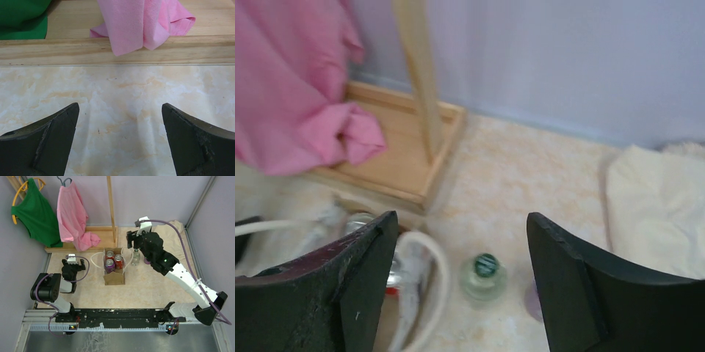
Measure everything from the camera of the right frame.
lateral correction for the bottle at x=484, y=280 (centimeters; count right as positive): 2.0
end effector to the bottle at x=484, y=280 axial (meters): 0.041
